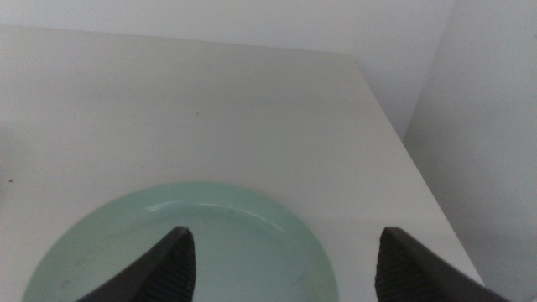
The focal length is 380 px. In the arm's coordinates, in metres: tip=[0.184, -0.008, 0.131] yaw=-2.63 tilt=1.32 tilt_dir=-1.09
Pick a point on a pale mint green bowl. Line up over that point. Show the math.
Pale mint green bowl: at (263, 263)
Going straight down, the gripper lands: below the picture
Offset right in the picture ≈ 0.002 m
Offset up in the picture ≈ 0.093 m
Picture right, in the arm's axes = (cos(yaw), sin(yaw)) = (cos(-2.63), sin(-2.63)) = (-0.872, -0.490)
Picture up, in the arm's axes = (-sin(yaw), cos(yaw)) = (0.490, -0.872)
Move = offset right · picture right + offset up · picture up = 0.002 · (-0.872, -0.490) + 0.093 · (0.490, -0.872) = (0.044, -0.082) m
Target = tip + move = (0.184, -0.008) + (0.044, -0.082) = (0.228, -0.090) m
Distance to move = √(0.044² + (-0.082)²) = 0.093 m
Lined up already (within 0.02 m)? 0.093 ≥ 0.02, so no
